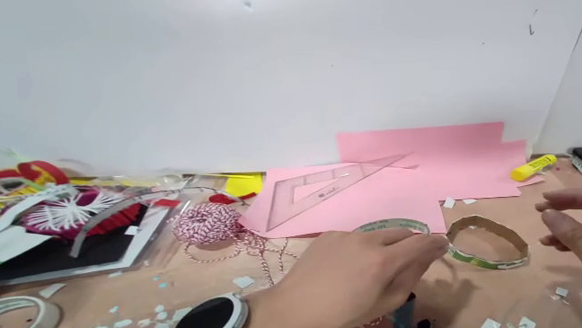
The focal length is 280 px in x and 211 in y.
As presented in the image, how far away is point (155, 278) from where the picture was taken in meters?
0.404

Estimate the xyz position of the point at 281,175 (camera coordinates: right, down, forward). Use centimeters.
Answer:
(-1.3, 2.8, 54.5)

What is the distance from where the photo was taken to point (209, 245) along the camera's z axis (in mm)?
429

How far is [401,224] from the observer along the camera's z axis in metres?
0.281

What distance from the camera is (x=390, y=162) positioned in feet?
1.559

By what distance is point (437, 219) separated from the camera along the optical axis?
14.25 inches

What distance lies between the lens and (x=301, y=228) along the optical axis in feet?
1.359

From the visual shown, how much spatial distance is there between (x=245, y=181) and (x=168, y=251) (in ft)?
0.608

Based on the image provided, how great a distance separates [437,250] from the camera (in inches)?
7.68

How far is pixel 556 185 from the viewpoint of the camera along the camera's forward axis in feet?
1.219

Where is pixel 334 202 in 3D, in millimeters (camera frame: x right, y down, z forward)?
(63, 76, 440)

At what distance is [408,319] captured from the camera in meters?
0.250

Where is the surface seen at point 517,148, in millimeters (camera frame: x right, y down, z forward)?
(422, -52, 442)
